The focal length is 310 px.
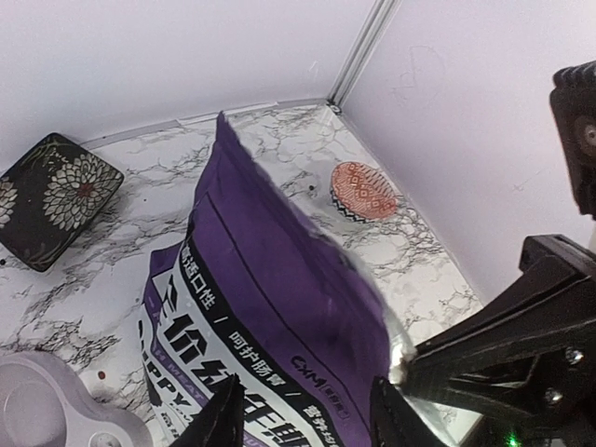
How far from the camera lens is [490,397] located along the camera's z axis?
0.309 ft

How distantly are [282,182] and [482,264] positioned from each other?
1.416ft

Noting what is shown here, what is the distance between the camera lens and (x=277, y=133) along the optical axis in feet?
1.944

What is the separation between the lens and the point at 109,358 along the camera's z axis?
0.300 m

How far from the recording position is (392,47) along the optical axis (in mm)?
584

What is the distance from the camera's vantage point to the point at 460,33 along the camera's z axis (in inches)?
18.01

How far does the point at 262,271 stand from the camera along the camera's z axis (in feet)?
0.437

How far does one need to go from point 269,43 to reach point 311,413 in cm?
58.6

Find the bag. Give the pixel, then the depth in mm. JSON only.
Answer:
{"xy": [271, 280], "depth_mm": 131}

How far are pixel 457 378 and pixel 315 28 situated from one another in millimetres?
633

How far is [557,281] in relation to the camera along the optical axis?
87 millimetres

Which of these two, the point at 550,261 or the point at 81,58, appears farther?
the point at 81,58

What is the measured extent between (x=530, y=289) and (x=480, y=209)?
1.733ft

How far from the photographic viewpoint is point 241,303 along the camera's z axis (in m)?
0.137

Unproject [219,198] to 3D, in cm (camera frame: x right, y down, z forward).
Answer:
(-4.0, -1.5, 14.4)

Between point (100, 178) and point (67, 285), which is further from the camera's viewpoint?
point (100, 178)

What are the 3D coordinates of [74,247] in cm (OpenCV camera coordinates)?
(-31.2, 2.4, 35.0)

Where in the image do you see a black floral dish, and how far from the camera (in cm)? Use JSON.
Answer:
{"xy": [56, 196], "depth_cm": 36.5}

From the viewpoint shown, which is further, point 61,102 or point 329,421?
point 61,102
